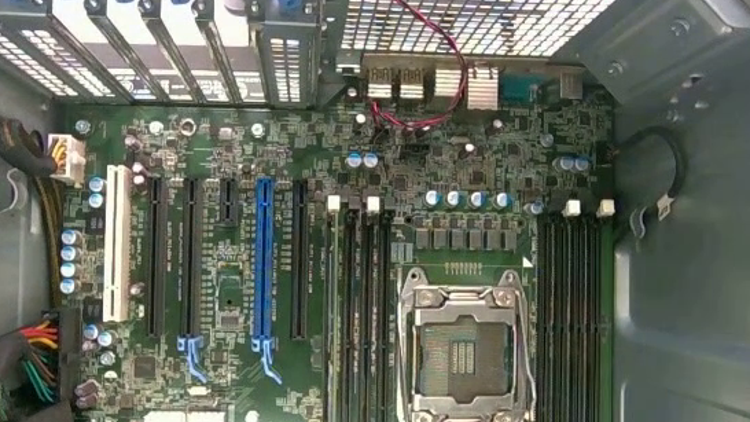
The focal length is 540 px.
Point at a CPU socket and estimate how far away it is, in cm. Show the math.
Location: (466, 380)
Endpoints: (397, 357), (528, 357)
Apparent size = 528 - 397 = 131 px
True size ~ 7.7 cm
Depth = focal length * true size / apparent size = 540 * 7.7 / 131 = 31.7 cm
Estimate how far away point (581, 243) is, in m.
0.32
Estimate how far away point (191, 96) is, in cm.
30.0
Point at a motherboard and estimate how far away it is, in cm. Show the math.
Location: (294, 282)
Endpoints: (84, 330), (608, 317)
Apparent size = sqrt((608 - 84)**2 + (330 - 317)**2) = 524 px
True size ~ 30.3 cm
Depth = focal length * true size / apparent size = 540 * 30.3 / 524 = 31.2 cm
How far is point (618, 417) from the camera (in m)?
0.31
